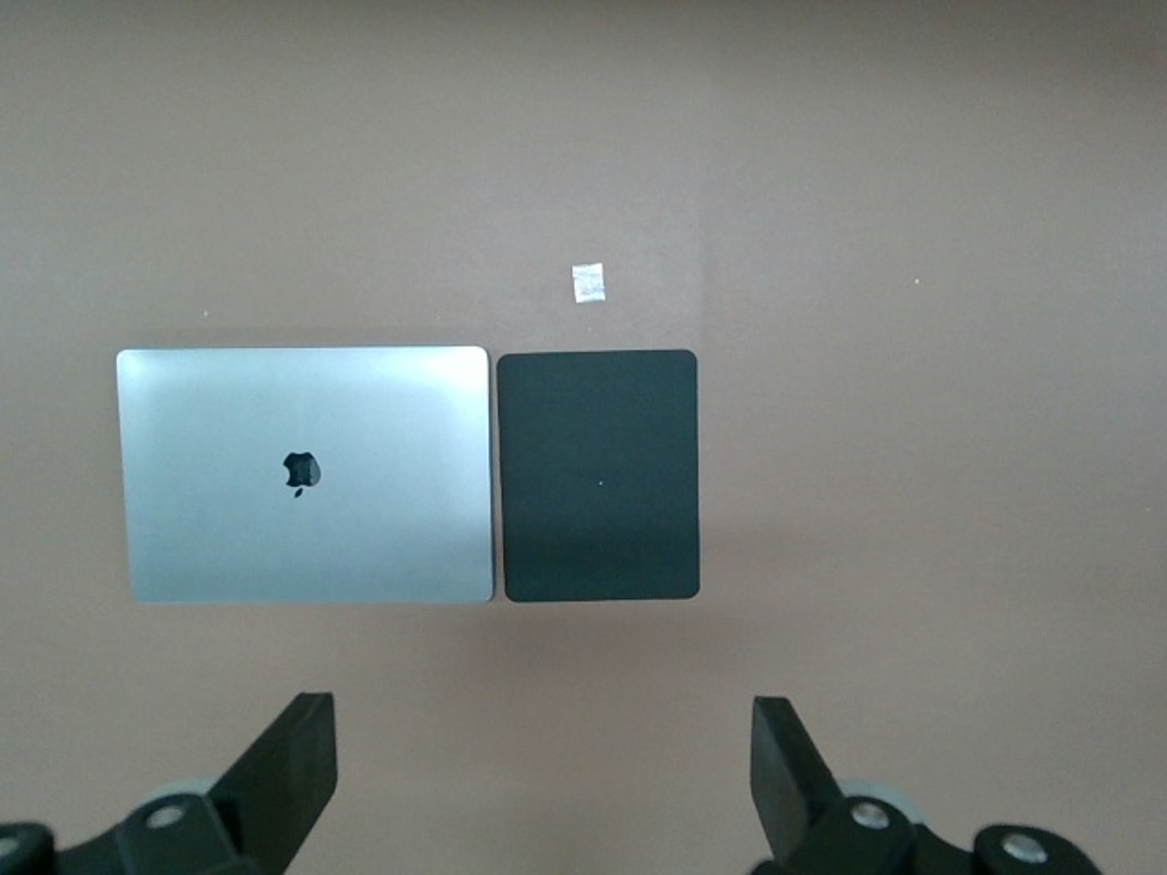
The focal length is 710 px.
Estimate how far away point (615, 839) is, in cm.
61.3
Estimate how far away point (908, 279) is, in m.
0.563
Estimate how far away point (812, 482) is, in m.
0.581
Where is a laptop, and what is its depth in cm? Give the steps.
Location: (294, 474)
Opposite edges: (125, 477), (490, 474)
Apparent size = √((490 − 125)² + (477 − 474)²) = 365 px
Real size ≈ 30.3 cm
Distance = focal length × real size / apparent size = 710 × 30.3 / 365 = 58.9 cm
